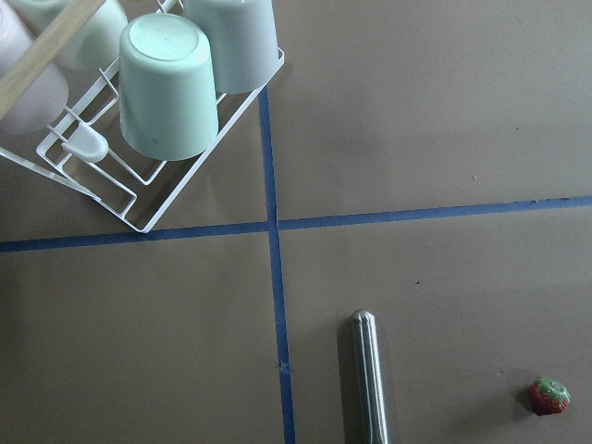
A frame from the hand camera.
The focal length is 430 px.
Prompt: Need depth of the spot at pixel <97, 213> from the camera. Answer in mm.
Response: Around 416 millimeters

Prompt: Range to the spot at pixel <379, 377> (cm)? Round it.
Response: Around 39 centimeters

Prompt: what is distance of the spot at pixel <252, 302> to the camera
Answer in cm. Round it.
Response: Around 41 centimeters

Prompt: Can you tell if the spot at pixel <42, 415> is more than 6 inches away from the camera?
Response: Yes

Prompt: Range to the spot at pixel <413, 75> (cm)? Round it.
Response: Around 45 centimeters

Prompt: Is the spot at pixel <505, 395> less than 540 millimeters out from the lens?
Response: Yes

